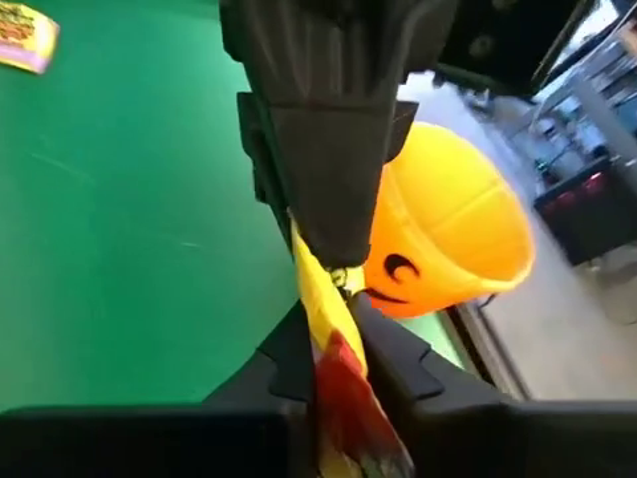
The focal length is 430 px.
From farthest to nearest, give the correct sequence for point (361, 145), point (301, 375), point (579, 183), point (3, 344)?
point (579, 183) > point (3, 344) > point (361, 145) > point (301, 375)

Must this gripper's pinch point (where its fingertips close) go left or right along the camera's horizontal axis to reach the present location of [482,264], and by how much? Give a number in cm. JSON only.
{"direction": "right", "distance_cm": 16.5}

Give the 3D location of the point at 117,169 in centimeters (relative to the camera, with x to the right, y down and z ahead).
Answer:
(-18.2, -6.3, 37.8)

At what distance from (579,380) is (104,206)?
2.491m

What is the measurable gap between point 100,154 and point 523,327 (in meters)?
2.236

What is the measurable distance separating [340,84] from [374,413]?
0.071 m

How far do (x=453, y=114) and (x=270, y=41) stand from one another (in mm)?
3151

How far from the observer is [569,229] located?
2872 millimetres

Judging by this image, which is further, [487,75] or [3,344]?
[3,344]

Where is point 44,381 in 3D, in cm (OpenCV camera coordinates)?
(-18.2, 9.5, 27.3)

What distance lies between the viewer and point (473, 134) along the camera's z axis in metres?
3.010

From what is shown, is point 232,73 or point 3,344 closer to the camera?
point 3,344

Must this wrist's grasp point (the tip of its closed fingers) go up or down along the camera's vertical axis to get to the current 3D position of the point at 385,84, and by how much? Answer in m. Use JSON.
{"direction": "up", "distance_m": 0.054}

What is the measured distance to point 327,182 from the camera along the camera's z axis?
0.316 ft

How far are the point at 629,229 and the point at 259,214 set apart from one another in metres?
2.905

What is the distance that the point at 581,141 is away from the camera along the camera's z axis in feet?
10.510

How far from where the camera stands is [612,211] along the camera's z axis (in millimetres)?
2691

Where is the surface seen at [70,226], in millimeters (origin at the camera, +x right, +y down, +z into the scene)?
(-198, -10, 331)

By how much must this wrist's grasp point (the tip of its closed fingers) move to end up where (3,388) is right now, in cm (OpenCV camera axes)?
(-20.5, 7.6, 15.0)

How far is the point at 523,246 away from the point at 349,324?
397 millimetres

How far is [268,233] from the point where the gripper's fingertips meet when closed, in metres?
0.332

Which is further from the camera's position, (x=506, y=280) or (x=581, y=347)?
(x=581, y=347)

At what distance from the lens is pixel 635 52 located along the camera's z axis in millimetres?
2726

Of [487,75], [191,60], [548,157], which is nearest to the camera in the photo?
[487,75]

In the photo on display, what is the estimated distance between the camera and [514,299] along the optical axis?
89.36 inches

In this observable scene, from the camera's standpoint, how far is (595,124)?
291.8cm

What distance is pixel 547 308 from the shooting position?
2.396 meters
